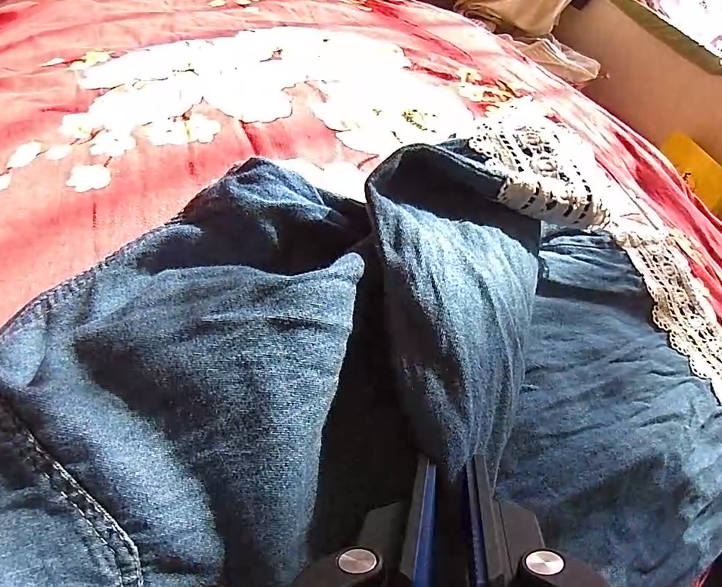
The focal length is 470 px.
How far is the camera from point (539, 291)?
21.5 cm

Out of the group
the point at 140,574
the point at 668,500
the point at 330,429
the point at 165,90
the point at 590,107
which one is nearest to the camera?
the point at 140,574

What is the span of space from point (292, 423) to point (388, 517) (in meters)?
0.04

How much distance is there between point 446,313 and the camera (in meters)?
0.13

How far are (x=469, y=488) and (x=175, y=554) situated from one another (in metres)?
0.08

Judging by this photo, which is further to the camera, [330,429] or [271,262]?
[271,262]

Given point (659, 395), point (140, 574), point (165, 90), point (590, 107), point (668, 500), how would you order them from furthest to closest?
point (590, 107) → point (165, 90) → point (659, 395) → point (668, 500) → point (140, 574)

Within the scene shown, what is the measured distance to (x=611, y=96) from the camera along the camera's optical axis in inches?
57.86

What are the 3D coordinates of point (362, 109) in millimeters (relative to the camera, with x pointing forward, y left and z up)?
(310, 3, 129)

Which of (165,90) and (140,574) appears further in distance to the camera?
(165,90)

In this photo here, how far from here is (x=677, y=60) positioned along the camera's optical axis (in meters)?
1.25

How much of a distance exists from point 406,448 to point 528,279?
0.287 ft

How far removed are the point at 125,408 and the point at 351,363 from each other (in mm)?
66

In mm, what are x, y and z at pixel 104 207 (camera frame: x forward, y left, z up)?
(190, 119, 43)

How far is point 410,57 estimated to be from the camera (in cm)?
41.9

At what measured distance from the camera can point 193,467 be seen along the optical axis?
11.0 cm

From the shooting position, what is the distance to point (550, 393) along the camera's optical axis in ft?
0.56

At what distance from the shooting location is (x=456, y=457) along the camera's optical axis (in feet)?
0.38

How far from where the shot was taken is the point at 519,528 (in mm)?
81

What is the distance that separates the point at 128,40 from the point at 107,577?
416mm

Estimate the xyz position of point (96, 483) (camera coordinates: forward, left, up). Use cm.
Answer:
(9.5, 6.8, -4.3)

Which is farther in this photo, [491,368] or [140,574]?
[491,368]

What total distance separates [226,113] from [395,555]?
261 millimetres
